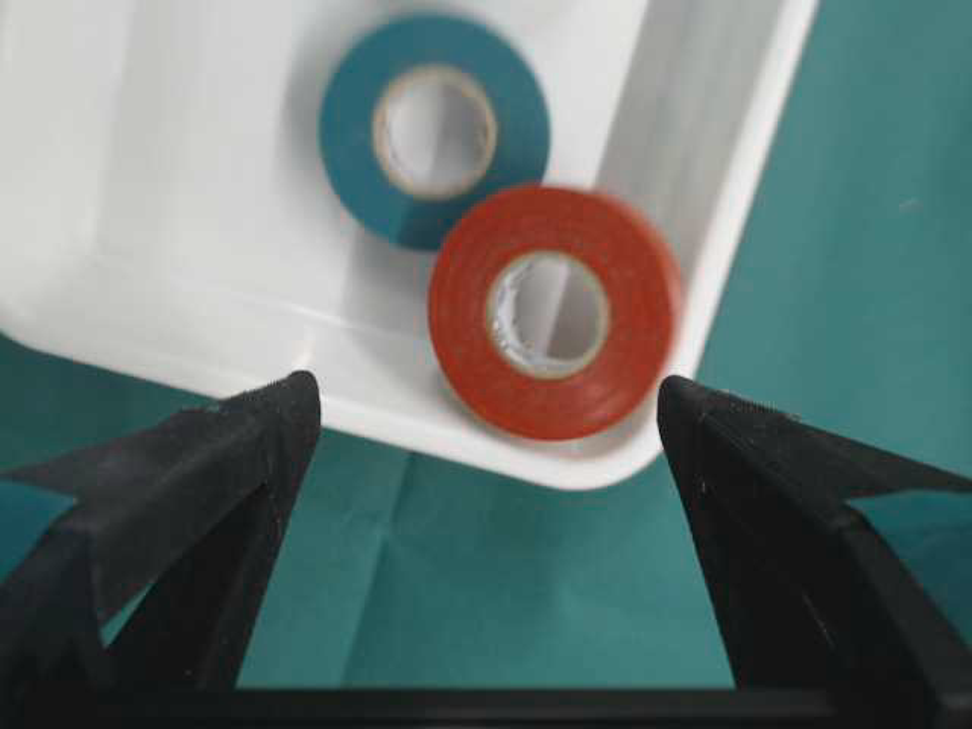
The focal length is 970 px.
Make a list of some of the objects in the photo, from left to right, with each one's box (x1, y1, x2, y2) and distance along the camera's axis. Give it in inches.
1. white plastic tray: [0, 0, 814, 489]; 12.5 in
2. blue electrical tape roll: [319, 14, 550, 249]; 11.3 in
3. red electrical tape roll: [428, 187, 680, 440]; 10.5 in

